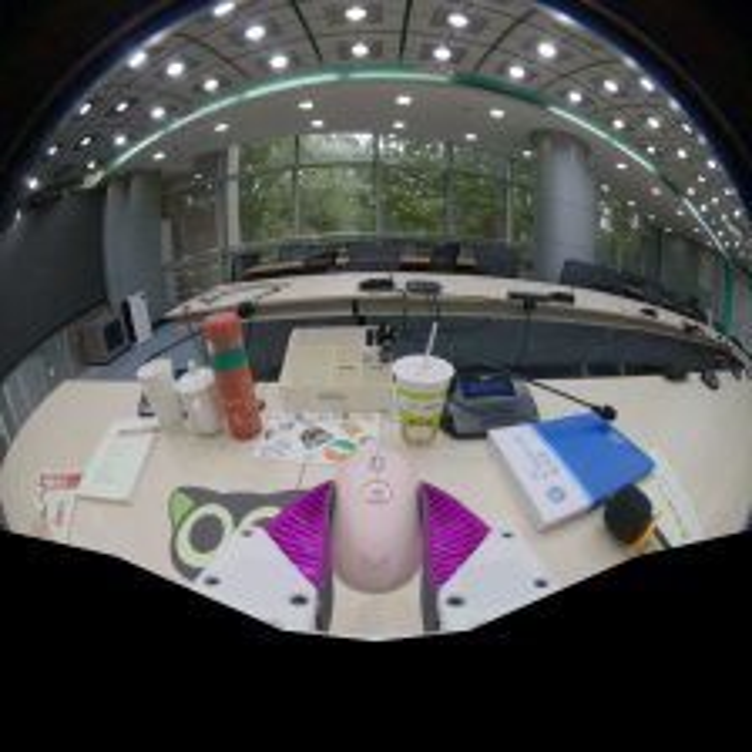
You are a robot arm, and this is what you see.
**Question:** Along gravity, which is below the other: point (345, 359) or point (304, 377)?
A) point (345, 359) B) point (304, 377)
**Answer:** B

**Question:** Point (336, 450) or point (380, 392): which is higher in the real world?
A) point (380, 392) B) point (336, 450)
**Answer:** A

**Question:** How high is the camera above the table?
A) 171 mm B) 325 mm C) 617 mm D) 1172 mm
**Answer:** B

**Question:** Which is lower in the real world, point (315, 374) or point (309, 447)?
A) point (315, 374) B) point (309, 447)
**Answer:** B

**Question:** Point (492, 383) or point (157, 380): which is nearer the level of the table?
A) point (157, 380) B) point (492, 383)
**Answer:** B

